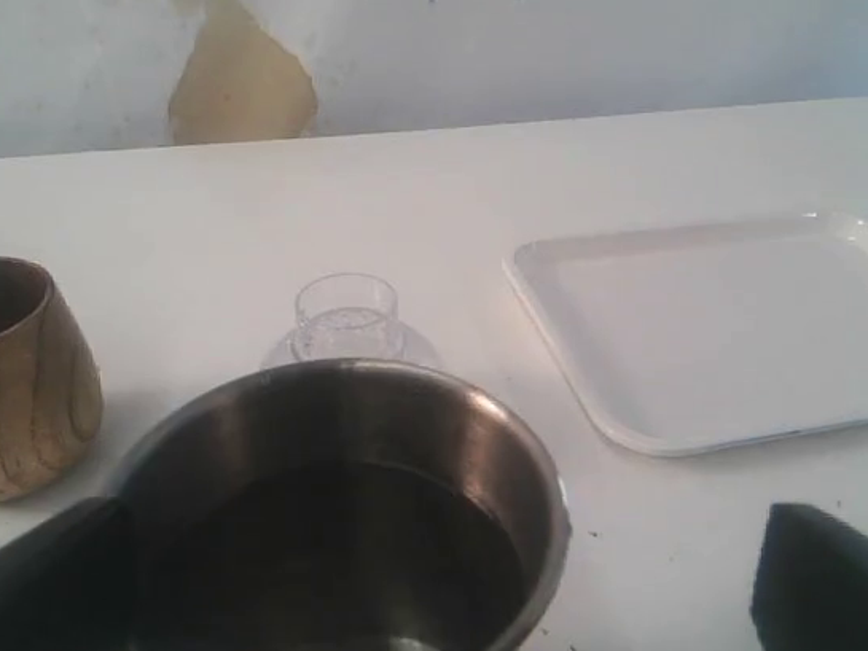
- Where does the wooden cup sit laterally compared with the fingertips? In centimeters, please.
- 15.3 centimetres to the left to line up with the wooden cup.
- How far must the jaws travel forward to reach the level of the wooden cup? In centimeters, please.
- 15.0 centimetres ahead.
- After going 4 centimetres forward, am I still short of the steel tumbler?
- yes
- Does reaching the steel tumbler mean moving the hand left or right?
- Left, as far as I can tell.
